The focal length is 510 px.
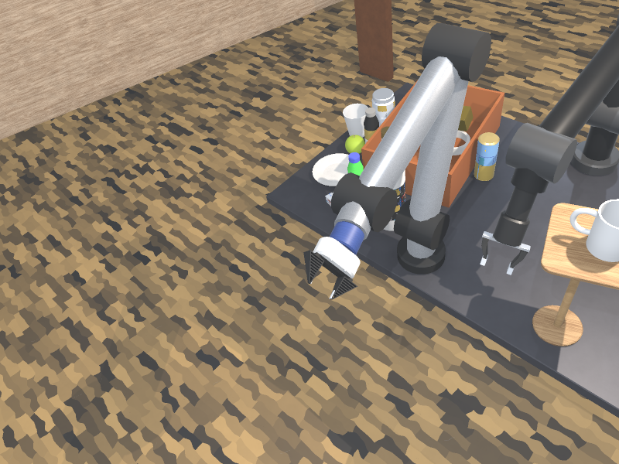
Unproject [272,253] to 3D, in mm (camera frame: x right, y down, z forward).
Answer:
(-162, 94, 2256)

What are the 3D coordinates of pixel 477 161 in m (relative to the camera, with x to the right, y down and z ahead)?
(0.455, -0.192, 1.388)

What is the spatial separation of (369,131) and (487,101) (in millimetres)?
363

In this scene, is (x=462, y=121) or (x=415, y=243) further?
(x=462, y=121)

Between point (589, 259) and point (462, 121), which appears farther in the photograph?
point (462, 121)

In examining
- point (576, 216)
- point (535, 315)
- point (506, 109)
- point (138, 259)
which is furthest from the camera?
point (506, 109)

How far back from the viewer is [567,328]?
1.095 meters

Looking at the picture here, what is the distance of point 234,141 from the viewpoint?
111.46 inches

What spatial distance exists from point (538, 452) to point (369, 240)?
87.7 cm

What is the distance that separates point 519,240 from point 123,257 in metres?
1.850

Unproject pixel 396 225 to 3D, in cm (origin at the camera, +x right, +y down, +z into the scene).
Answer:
(20.2, -1.5, 119.1)

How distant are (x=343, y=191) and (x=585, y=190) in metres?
0.755

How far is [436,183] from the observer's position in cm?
109.8

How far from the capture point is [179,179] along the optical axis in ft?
8.827

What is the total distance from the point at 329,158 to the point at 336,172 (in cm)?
6.1

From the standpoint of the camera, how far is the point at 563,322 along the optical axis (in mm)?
1104

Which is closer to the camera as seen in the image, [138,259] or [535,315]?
[535,315]

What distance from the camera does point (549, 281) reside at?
118.5 cm

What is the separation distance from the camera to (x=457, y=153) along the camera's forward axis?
150.3 centimetres

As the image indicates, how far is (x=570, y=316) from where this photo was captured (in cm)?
111.1

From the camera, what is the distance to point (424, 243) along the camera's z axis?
1164 mm

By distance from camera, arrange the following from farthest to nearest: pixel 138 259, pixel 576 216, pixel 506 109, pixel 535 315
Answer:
pixel 506 109 → pixel 138 259 → pixel 535 315 → pixel 576 216

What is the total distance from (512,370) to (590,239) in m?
1.011
